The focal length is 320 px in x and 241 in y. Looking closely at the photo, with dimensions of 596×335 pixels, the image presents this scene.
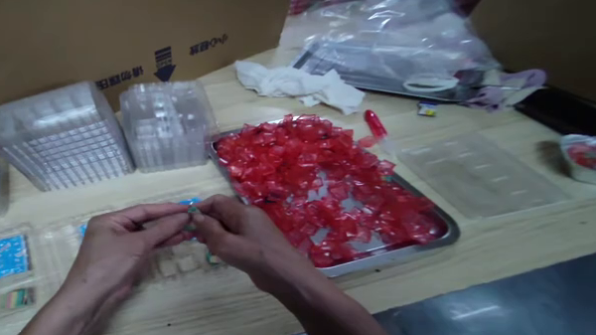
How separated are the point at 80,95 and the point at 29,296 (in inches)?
12.91

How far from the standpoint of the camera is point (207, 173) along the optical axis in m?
0.46

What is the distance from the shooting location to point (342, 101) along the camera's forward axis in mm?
617

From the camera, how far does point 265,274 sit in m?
0.25

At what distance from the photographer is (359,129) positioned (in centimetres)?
59.6

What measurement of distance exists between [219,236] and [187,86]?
0.34 meters

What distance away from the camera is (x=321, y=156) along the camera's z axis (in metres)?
0.51

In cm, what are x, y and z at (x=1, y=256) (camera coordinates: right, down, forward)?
(-33.8, 14.1, 27.3)

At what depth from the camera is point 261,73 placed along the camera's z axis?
0.63 metres

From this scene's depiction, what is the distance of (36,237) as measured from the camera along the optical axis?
31.2 cm

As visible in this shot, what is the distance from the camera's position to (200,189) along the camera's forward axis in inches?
16.99

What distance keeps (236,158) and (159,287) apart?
0.819 ft

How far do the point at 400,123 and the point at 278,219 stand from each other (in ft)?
1.09

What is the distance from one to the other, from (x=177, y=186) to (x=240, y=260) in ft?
0.74

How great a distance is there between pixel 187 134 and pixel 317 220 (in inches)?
8.64

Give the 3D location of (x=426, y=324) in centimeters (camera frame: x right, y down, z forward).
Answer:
(34.8, 60.4, 110.0)

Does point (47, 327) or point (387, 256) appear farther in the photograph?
point (387, 256)

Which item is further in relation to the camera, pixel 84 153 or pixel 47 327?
pixel 84 153

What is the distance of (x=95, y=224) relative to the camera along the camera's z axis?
0.773ft

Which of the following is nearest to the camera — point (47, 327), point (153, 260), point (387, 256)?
point (47, 327)

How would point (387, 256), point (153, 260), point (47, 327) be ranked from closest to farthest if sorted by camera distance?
1. point (47, 327)
2. point (153, 260)
3. point (387, 256)

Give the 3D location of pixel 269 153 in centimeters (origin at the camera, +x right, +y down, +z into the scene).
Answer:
(-3.8, -2.7, 46.6)
